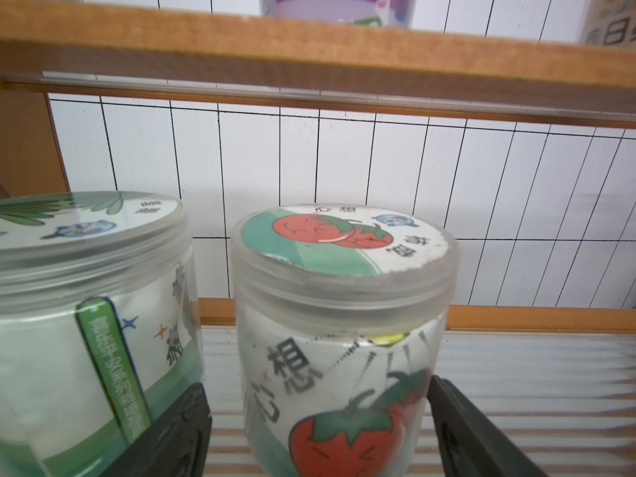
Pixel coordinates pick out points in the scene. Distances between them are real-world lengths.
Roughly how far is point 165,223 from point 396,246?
0.084m

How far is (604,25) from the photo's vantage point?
0.352 feet

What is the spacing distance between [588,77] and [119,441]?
0.581 feet

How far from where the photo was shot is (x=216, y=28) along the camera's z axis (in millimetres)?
61

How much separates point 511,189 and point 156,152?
50.5 cm

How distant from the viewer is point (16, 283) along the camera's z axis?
0.069 m

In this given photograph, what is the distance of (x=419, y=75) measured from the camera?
6.9cm

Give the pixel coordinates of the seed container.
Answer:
[344, 330]

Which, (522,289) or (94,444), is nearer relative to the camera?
(94,444)

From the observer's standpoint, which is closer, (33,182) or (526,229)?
(33,182)

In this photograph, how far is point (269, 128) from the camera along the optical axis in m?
0.326

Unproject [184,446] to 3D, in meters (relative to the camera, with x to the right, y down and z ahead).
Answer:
(-0.041, 0.060, 0.082)

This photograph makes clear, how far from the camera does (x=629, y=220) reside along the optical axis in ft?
1.564

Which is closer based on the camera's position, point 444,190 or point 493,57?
point 493,57

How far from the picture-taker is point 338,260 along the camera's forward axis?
0.250 ft

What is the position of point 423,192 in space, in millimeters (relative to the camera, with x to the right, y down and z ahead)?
(151, -61, 385)

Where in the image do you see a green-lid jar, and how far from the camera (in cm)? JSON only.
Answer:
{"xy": [42, 255], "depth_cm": 7.1}

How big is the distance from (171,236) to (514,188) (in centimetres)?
48.5

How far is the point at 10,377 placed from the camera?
73 millimetres
